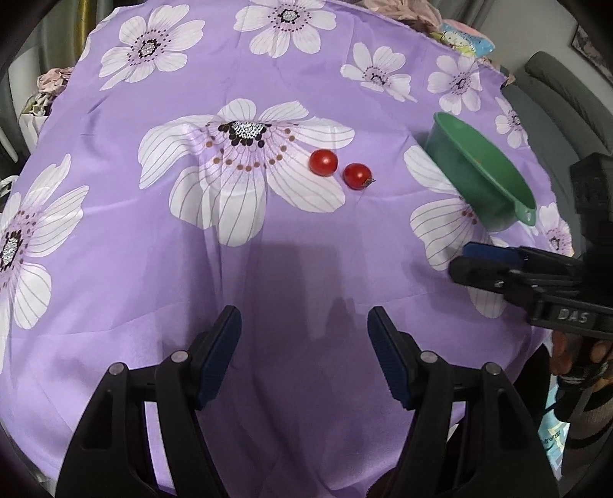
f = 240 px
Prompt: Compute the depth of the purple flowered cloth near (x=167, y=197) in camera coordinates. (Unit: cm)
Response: Depth: 14.6 cm.

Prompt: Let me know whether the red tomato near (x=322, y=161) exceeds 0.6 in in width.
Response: Yes

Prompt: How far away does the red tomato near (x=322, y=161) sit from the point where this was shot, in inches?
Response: Estimated at 8.6 in.

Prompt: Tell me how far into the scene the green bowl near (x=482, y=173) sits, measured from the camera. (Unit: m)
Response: The depth is 0.195 m.

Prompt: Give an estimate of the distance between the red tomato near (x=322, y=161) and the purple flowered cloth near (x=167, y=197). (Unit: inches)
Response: Around 5.8 in.

